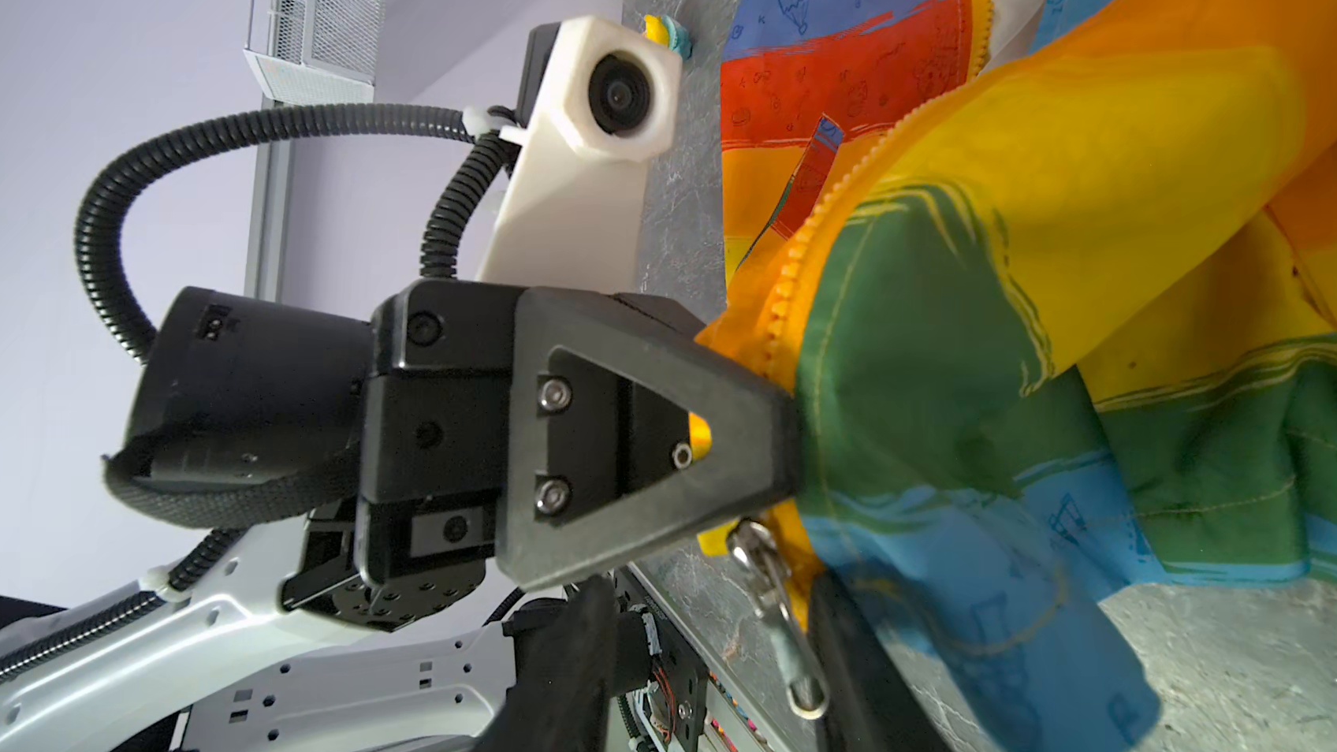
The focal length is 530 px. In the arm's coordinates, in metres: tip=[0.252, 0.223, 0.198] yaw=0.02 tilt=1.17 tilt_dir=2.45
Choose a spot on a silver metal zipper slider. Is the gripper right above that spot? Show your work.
Silver metal zipper slider: at (751, 543)
Spot straight below the gripper: (1135, 511)
Offset right in the image ≈ 0.016 m, ignoring height (the point only appears left of the landing spot because of the viewpoint)
Offset up in the image ≈ 0.013 m, ignoring height (the point only appears below the landing spot because of the viewpoint)
Image right, in the arm's axes = (cos(yaw), sin(yaw)) = (cos(0.02), sin(0.02)) = (1.000, 0.020)
Image up, in the arm's axes = (-sin(yaw), cos(yaw)) = (-0.020, 1.000)
Move = offset right × image right + offset up × image up = 0.016 × (1.000, 0.020) + 0.013 × (-0.020, 1.000) = (0.016, 0.013) m
Goal = tip + move = (0.252, 0.223) + (0.016, 0.013) = (0.268, 0.236) m
Distance to move = √(0.016² + 0.013²) = 0.021 m
Lined up (within 0.02 m)? 0.021 ≥ 0.02, so no
